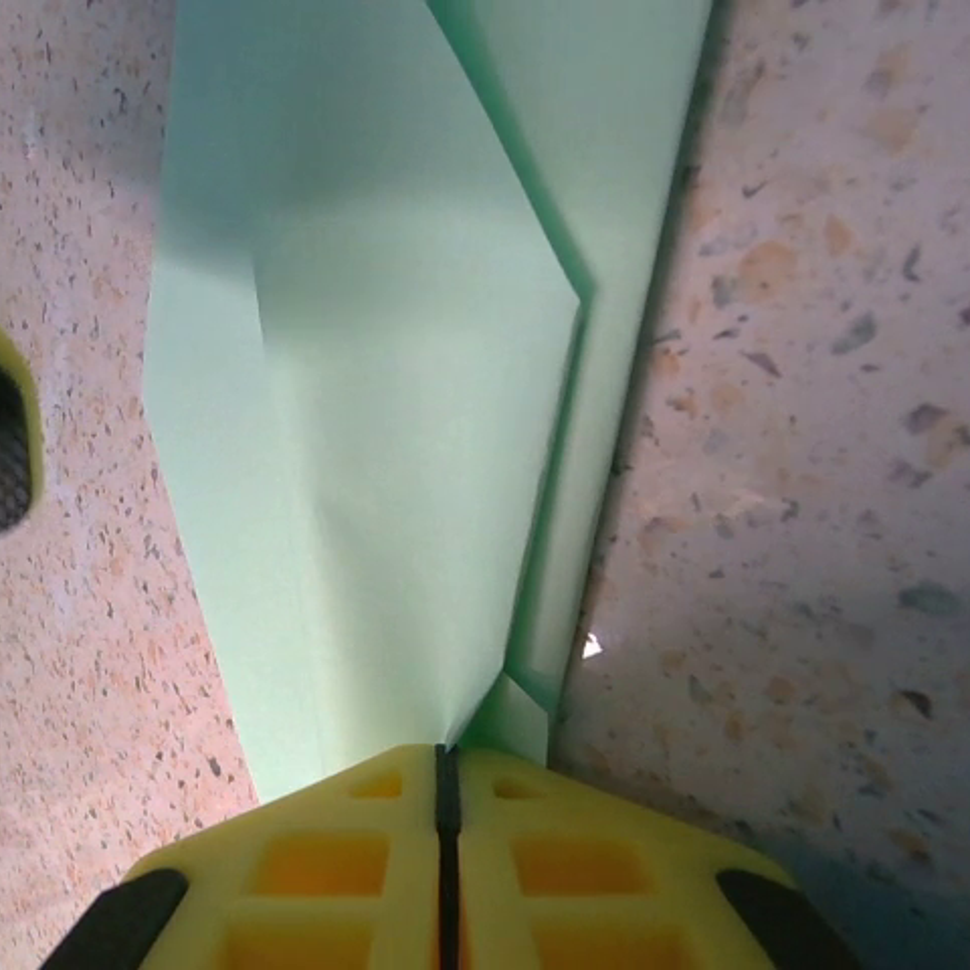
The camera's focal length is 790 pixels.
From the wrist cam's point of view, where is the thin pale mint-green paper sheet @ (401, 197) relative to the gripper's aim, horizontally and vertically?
Left by 0.006 metres; up by 0.063 metres
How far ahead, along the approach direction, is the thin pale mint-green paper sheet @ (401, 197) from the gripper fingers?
0.027 metres
